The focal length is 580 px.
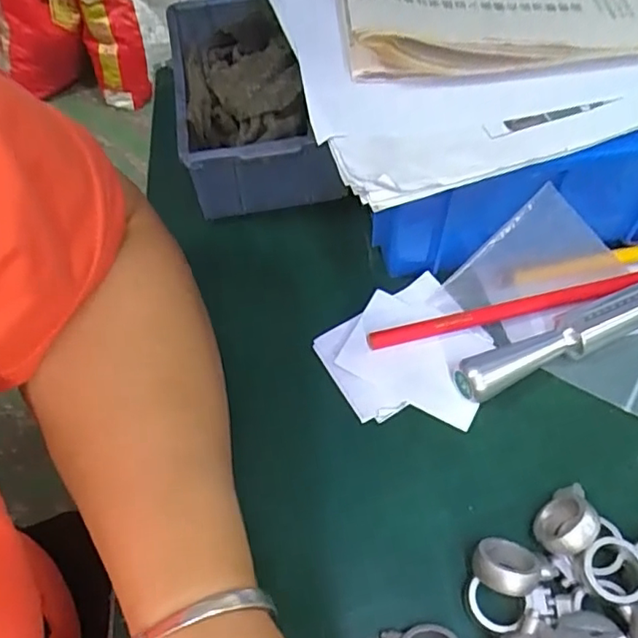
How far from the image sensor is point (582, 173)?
27.2cm

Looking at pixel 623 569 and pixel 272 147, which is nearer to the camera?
pixel 623 569

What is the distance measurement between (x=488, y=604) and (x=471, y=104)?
0.22 meters

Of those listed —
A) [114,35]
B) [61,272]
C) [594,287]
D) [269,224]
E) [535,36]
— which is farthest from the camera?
[114,35]

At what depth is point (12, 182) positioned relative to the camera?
0.590 ft

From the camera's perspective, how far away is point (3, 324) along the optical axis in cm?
18.9

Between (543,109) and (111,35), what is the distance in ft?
6.80

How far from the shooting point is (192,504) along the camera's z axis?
206mm

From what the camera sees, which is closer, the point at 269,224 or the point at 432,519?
the point at 432,519

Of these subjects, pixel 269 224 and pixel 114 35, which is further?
pixel 114 35

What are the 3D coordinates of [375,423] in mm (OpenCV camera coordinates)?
(28, 52, 282)

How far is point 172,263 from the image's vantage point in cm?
26.2

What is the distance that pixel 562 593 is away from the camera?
23.3cm

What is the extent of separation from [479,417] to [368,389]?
56 millimetres

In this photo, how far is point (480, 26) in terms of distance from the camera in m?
0.27

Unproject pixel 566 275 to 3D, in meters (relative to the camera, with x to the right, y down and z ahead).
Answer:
(0.135, -0.024, 0.319)

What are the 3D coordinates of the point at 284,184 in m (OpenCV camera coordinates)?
(-0.020, -0.077, 0.339)

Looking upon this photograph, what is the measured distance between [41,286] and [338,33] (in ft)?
0.59

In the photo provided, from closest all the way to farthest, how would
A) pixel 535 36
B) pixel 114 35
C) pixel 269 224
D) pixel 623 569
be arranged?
pixel 623 569
pixel 535 36
pixel 269 224
pixel 114 35

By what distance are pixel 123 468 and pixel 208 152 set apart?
0.18m

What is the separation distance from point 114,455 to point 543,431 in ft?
0.64

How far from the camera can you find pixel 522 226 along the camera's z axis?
0.29m

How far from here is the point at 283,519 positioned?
0.859 ft
